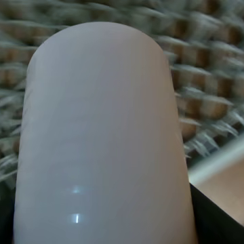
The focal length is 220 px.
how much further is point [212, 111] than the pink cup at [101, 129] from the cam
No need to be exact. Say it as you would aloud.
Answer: Ten inches
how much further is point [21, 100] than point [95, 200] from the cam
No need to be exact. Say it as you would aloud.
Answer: Eleven inches
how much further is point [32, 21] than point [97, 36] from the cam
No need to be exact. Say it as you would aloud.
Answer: Ten inches
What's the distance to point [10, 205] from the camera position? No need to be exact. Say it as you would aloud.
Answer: Three inches
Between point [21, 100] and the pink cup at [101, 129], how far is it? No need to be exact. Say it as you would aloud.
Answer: Thirteen inches
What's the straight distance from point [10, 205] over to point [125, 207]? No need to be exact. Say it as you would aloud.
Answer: Two inches
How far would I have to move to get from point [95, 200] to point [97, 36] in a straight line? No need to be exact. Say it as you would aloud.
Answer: Two inches
